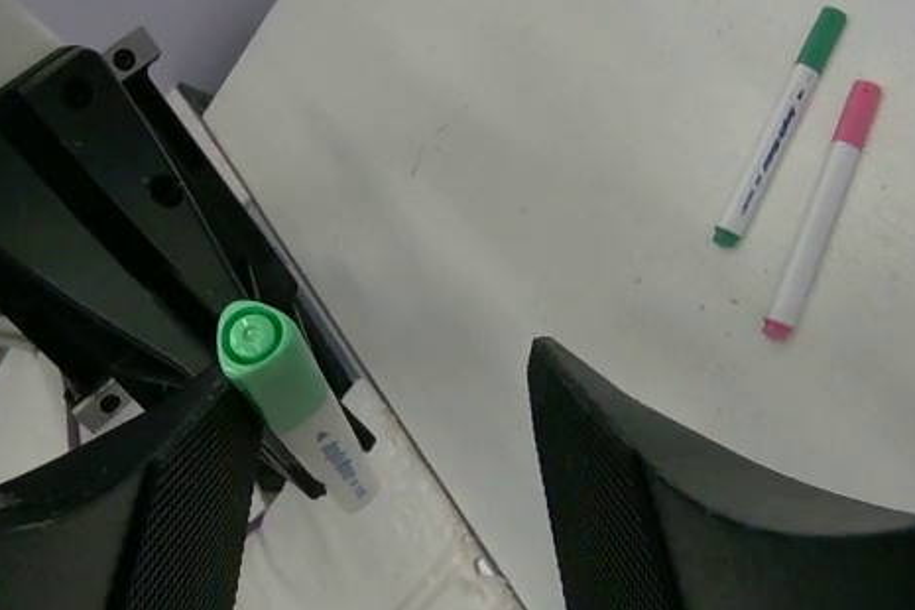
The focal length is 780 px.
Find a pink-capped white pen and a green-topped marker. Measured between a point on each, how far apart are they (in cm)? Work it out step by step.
Pink-capped white pen: at (864, 97), depth ≈ 34.5 cm
Green-topped marker: at (829, 26), depth ≈ 36.3 cm
Gap in the image plane ≈ 3.8 cm
Depth gap = 36.3 − 34.5 = 1.8 cm
Straight-line distance = √(gap in the image plane² + depth gap²) = √(3.8² + 1.8²) = 4.2 cm
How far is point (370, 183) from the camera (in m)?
0.55
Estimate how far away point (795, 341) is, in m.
0.35
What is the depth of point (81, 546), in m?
0.07
